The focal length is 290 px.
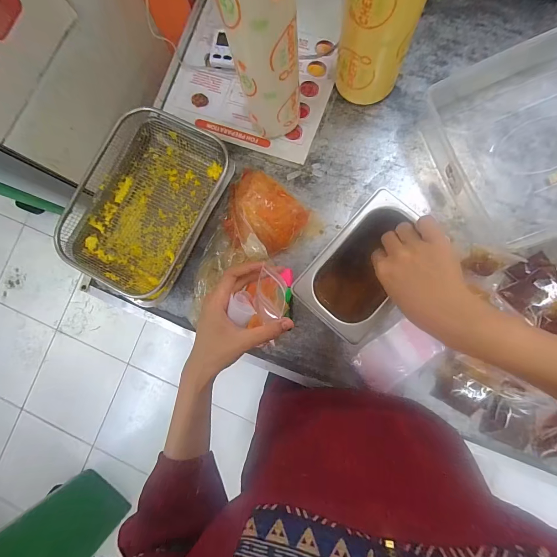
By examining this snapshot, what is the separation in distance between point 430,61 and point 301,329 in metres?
0.521

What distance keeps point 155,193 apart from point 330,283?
353 millimetres

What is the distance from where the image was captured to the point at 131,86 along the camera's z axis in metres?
0.733

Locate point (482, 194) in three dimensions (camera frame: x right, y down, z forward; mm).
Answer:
(339, -139, 490)

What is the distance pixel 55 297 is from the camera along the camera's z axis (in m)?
1.394

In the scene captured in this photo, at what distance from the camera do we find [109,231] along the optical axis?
52.7cm

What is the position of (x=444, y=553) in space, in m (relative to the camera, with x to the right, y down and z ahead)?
(0.090, 0.149, 0.160)

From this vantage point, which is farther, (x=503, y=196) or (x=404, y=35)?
(x=503, y=196)

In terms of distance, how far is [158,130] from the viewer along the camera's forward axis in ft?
1.708

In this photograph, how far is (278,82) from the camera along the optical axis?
407mm

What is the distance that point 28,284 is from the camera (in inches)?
55.35

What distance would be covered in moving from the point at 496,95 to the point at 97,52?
31.01 inches

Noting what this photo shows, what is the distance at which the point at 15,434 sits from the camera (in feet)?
4.342

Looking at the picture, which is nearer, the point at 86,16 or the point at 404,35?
the point at 404,35

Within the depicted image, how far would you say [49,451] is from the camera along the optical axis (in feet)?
4.703

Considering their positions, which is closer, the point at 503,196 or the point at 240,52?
the point at 240,52

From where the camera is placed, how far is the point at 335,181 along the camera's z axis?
518 millimetres

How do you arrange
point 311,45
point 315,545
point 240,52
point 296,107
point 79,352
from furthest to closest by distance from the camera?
1. point 79,352
2. point 311,45
3. point 296,107
4. point 240,52
5. point 315,545

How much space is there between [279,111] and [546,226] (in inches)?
18.28

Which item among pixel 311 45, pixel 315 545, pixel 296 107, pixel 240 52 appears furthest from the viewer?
pixel 311 45

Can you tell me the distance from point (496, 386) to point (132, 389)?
4.721 feet

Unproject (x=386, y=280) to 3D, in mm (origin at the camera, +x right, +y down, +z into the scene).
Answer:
(108, 2, 294)

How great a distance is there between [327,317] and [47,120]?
0.718 m
